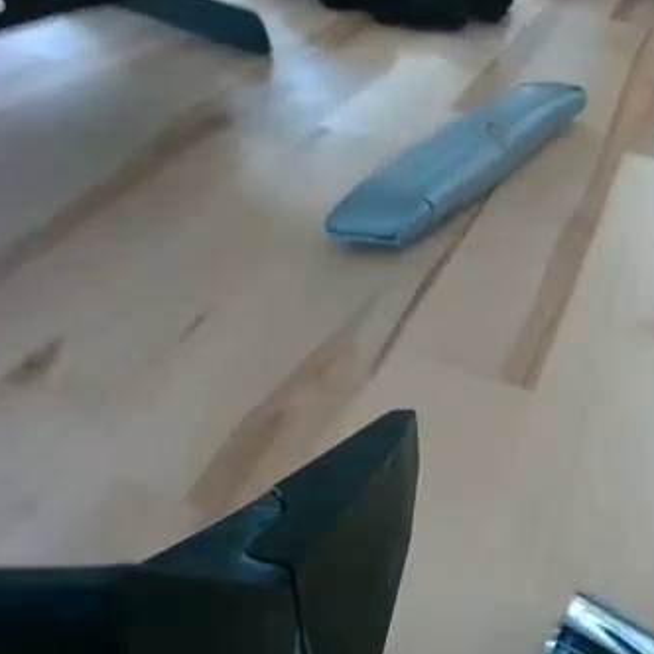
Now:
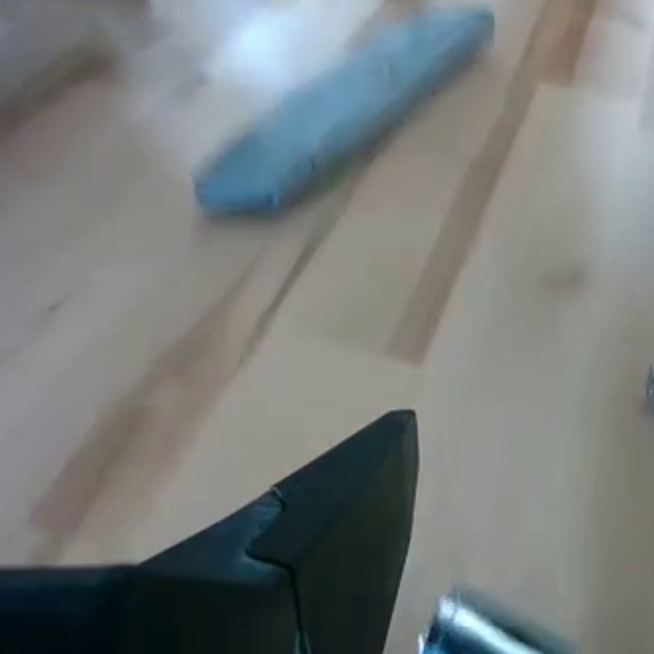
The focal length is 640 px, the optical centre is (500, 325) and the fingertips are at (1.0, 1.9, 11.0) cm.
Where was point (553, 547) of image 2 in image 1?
out of view
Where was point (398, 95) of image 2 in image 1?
[503, 154]
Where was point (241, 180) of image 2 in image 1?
[366, 217]
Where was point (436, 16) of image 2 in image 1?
[533, 88]
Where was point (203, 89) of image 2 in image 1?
[326, 140]
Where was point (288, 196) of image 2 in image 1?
[408, 234]
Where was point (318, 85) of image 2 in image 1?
[429, 142]
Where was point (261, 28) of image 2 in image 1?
[375, 92]
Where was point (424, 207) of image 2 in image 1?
[527, 254]
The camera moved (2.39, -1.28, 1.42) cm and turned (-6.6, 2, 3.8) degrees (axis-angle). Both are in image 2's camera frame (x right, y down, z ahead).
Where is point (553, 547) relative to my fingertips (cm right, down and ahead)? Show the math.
Same point in image 1: out of view, so can't triangulate
Depth by eye ≈ 13.8 cm
Right of the camera = (x - centre x) * depth / focal length = (553 - 500) * 13.8 / 640 = 1.1 cm
Down from the camera = (y - centre y) * depth / focal length = (547 - 325) * 13.8 / 640 = 4.8 cm
Offset = (right, down, depth) - fingertips = (1.1, 4.8, 13.8) - (1.0, 1.9, 11.0) = (0.1, 2.9, 2.8) cm
Between the fingers? no
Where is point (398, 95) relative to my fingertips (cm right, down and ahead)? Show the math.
Same point in image 1: (503, 154)
Lens distortion: small
Corrected for the turn = (503, 154) rotated by (6.6, -2, -3.8) degrees = (466, 73)
Shift in x = 466 - 398 = 68 px
Pixels from centre = 466 - 500 = -34 px
Depth = (focal length * move right - pixels from centre * move ahead) / shift = (640 * 2.39 - (-34) * 1.42) / 68 = (1529.6 - (-48.28)) / 68 = 1577.88 / 68 = 23.2 cm
Right of the camera = (x - centre x) * depth / focal length = (398 - 500) * 23.2 / 640 = -3.7 cm
Down from the camera = (y - centre y) * depth / focal length = (95 - 325) * 23.2 / 640 = -8.3 cm
Offset = (right, down, depth) - fingertips = (-3.7, -8.3, 23.2) - (1.0, 1.9, 11.0) = (-4.7, -10.2, 12.2) cm
Between the fingers? no
